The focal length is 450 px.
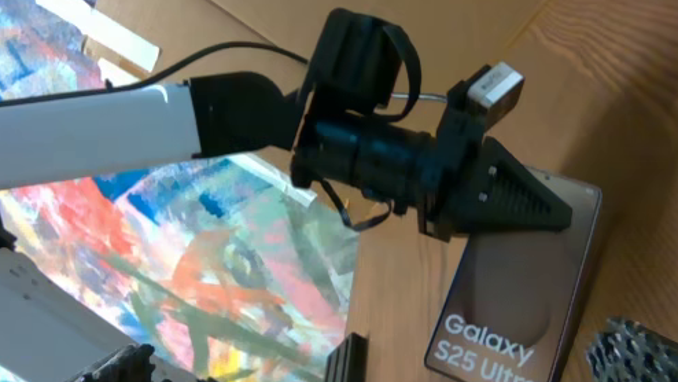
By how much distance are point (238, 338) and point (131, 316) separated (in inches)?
11.18

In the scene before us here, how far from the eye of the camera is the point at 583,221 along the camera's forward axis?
0.964 feet

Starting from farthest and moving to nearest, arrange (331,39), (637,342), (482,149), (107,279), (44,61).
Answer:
(107,279) → (44,61) → (331,39) → (482,149) → (637,342)

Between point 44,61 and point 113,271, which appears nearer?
point 44,61

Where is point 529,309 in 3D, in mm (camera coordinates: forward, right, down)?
(283, 124, 78)

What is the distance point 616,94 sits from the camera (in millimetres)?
378

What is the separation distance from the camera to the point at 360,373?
1.671 ft

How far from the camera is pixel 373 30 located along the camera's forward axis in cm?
32.4

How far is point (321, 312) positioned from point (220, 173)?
40.5cm

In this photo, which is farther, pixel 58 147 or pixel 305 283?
pixel 305 283

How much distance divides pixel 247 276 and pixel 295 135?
780 millimetres

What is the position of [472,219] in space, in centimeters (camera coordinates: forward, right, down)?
(29.5, 9.0, 1.9)

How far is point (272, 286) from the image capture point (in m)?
1.041

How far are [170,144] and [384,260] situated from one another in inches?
16.57

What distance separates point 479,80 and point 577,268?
15.0 centimetres

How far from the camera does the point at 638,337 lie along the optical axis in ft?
0.255

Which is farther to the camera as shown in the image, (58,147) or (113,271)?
(113,271)

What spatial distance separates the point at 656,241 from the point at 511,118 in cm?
30.5

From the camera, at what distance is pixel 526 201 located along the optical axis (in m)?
0.297

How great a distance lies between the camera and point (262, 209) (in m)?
0.949

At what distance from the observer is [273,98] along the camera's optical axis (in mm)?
311

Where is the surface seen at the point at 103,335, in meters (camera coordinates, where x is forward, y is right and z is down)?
(0.346, -0.182, 0.112)

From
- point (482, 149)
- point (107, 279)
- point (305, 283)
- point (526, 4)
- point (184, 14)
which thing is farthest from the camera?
point (107, 279)
